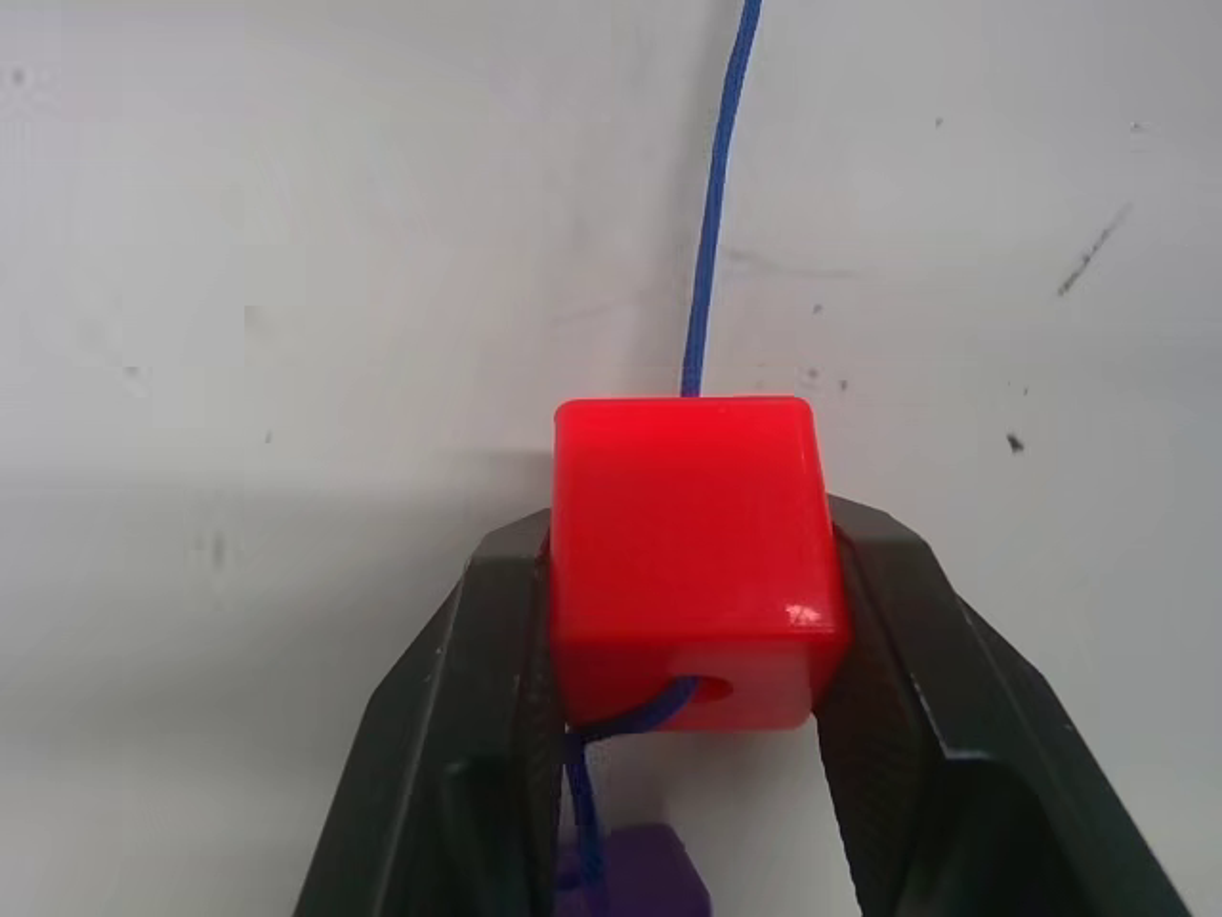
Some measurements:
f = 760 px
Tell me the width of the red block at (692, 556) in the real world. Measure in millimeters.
29 millimeters wide.
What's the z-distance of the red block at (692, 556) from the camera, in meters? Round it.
I'd estimate 0.08 meters.
